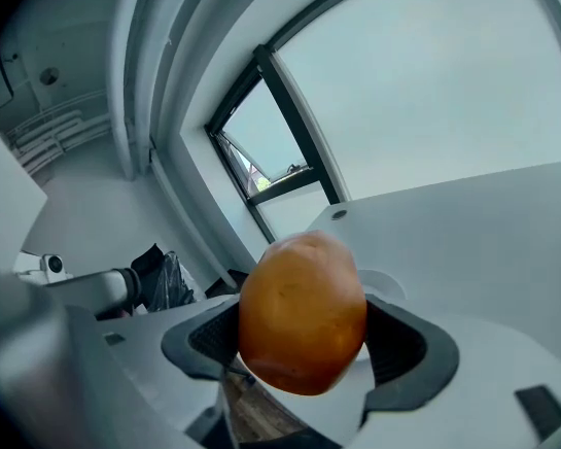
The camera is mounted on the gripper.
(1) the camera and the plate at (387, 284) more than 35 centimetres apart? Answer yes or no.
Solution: no
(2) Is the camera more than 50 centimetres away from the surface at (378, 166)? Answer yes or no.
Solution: yes
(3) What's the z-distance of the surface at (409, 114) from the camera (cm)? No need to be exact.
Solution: Looks like 47 centimetres.
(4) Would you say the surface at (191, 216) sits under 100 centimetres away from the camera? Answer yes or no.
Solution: no
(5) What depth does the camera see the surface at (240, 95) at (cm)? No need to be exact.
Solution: It's roughly 91 centimetres from the lens.
